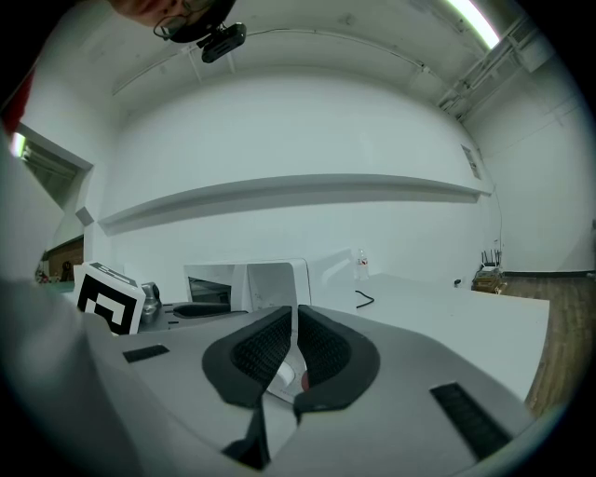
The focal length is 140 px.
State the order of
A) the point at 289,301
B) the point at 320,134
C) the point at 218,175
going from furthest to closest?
the point at 320,134, the point at 218,175, the point at 289,301

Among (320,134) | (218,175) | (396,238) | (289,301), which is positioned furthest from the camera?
(396,238)

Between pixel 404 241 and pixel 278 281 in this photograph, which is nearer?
pixel 278 281

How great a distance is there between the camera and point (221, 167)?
0.824 meters

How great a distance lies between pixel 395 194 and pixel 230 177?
4.319ft

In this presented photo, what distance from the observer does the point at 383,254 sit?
1.002m

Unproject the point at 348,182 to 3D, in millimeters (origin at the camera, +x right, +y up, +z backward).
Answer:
(396, 412, -998)

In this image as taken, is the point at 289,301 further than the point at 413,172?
No

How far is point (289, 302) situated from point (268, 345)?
66mm

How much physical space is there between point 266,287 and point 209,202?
3.453 ft

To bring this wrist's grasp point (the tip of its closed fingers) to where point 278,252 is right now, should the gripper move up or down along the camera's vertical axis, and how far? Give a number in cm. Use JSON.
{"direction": "down", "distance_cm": 6.0}

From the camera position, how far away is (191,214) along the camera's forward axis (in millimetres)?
924

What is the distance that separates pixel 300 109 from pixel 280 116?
0.192 metres

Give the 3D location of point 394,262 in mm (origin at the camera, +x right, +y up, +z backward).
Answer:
(794, -212, -1004)

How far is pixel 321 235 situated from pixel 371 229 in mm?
402

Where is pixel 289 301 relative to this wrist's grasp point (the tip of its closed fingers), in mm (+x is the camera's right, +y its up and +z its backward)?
(-1, -15, -32)

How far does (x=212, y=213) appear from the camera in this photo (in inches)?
36.94

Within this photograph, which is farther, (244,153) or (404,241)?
(404,241)

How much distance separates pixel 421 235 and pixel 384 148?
2.758 ft

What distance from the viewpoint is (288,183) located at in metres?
0.935

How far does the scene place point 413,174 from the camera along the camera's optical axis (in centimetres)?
94.2

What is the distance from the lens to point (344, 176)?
35.86 inches

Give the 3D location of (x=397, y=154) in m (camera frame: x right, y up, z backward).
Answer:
(0.857, 0.701, -0.953)

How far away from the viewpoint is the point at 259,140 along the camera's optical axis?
0.868 m

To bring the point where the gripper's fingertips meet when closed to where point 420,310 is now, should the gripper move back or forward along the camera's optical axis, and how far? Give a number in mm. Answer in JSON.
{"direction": "forward", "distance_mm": 266}

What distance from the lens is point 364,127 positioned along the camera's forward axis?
3.151ft

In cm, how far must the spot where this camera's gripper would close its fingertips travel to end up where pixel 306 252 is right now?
85.7
